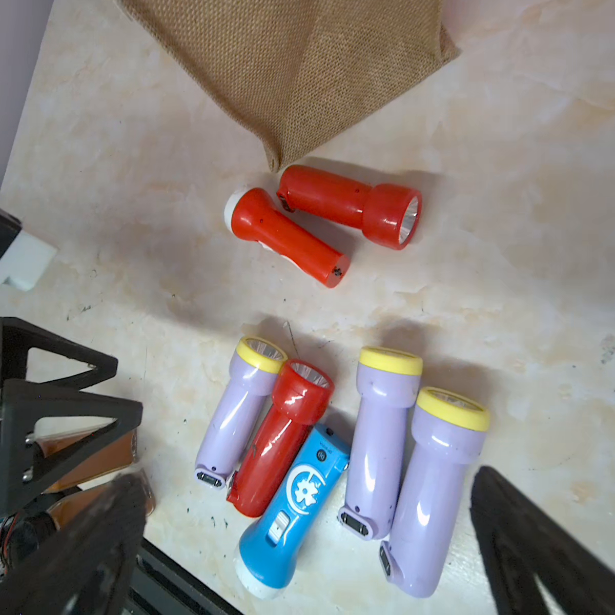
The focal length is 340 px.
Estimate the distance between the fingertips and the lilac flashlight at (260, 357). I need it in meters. 0.191
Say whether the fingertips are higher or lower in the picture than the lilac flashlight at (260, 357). lower
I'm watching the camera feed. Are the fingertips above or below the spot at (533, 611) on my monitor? above
